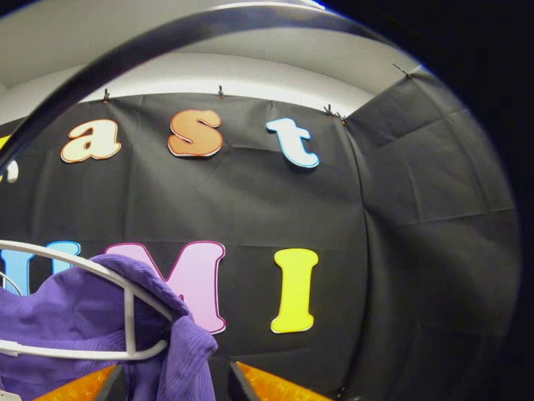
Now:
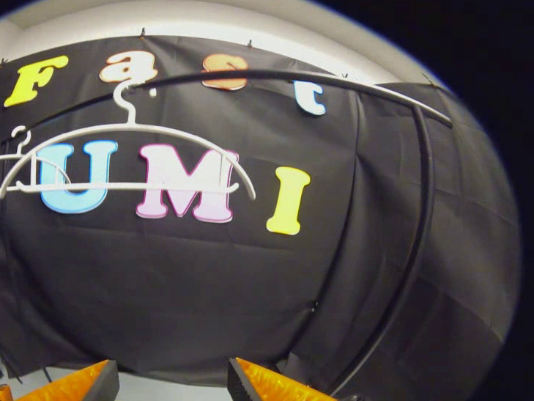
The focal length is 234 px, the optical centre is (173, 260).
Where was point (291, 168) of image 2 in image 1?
[294, 248]
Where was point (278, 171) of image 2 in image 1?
[278, 256]
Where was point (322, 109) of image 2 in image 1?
[315, 159]
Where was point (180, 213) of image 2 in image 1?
hidden
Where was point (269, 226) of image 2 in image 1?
[275, 328]
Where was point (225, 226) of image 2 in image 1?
[218, 338]
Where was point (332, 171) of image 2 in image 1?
[341, 239]
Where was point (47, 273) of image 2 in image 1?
hidden
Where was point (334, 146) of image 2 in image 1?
[337, 204]
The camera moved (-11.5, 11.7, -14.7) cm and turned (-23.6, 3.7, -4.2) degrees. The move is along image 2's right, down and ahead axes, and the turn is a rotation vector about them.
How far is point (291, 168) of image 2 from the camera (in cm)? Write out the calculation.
In image 1: (294, 248)
Lens distortion: too large to triangulate
Depth ~ 76.0 cm
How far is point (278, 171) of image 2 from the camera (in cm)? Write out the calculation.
In image 1: (278, 256)
Lens distortion: too large to triangulate
Depth ~ 76.3 cm
